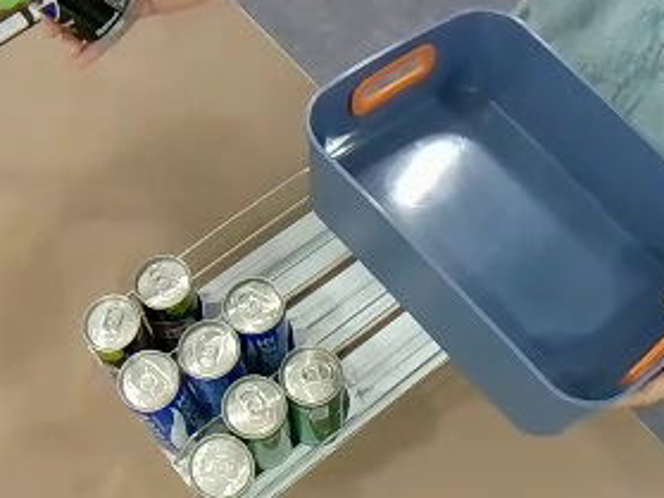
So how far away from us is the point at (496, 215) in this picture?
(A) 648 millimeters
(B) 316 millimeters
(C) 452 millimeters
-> (A)
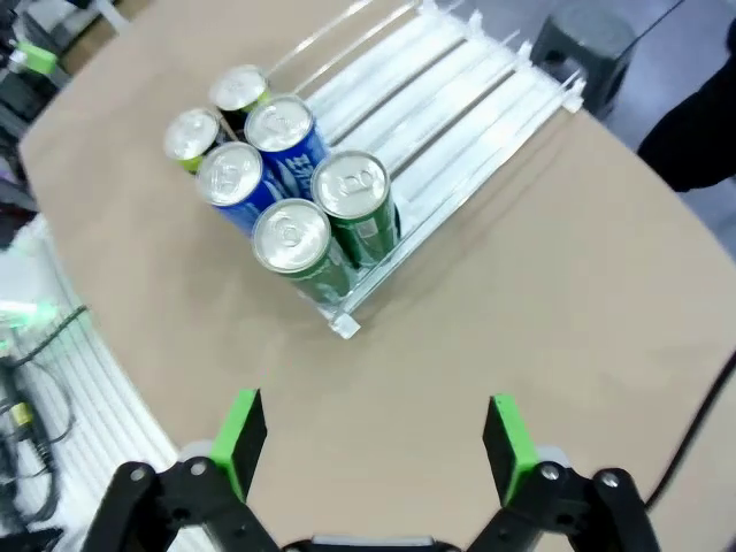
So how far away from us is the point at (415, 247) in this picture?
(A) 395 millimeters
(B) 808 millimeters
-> (A)
